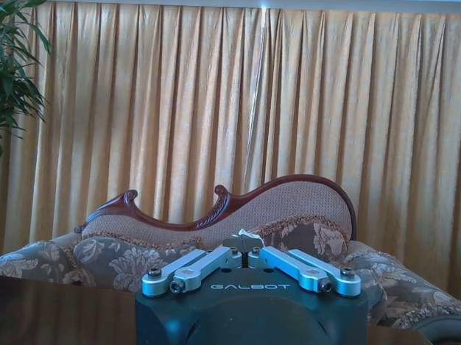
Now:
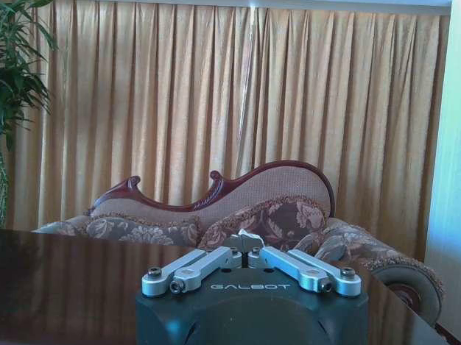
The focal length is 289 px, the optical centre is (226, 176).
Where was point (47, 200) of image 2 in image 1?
[40, 214]
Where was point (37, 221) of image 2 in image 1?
[29, 236]
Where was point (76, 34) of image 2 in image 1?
[77, 37]
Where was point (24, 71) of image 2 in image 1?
[16, 75]
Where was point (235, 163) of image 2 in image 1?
[243, 177]
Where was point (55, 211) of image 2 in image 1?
[48, 226]
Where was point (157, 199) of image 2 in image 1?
[156, 216]
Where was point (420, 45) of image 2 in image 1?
[451, 46]
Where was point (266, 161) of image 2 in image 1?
[278, 175]
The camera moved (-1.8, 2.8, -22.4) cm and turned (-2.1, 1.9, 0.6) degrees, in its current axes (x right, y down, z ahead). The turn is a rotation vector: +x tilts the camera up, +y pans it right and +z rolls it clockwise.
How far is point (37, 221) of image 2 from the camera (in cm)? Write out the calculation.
In image 1: (29, 236)
Lens distortion: small
Corrected for the turn = (29, 236) rotated by (2.1, -1.9, -0.6) degrees = (17, 228)
Parallax in x = 17 - 37 = -20 px
Pixels from centre = 17 - 226 = -209 px
Depth = (focal length * move right - pixels from centre * move ahead) / parallax = (289 * (-1.8) - (-209) * (-22.4)) / (-20) = (-520.2 - 4681.6) / (-20) = -5201.8 / (-20) = 260.1 cm
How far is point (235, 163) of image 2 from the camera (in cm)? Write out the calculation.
In image 1: (243, 177)
Lens distortion: small
Corrected for the turn = (243, 177) rotated by (2.1, -1.9, -0.6) degrees = (233, 166)
Parallax in y = 166 - 163 = 3 px, too small to triangulate
Depth: about 246.5 cm
